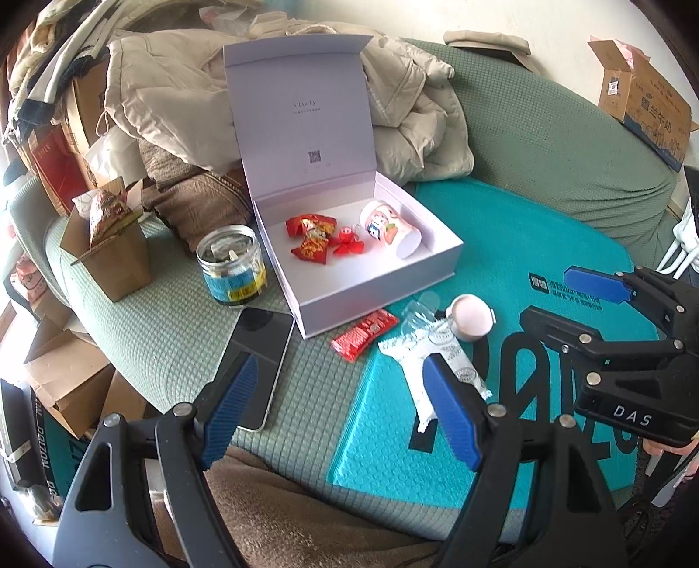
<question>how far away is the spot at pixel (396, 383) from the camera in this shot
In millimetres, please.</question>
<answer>258 millimetres</answer>
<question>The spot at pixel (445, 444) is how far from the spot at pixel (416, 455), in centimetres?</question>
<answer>3.2 centimetres</answer>
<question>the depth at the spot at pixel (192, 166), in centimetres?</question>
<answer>37.2 centimetres</answer>
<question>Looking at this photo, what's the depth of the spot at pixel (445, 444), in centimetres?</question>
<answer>21.2 centimetres</answer>
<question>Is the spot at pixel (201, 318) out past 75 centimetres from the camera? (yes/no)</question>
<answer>no</answer>
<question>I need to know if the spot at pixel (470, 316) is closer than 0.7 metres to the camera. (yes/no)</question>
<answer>yes</answer>
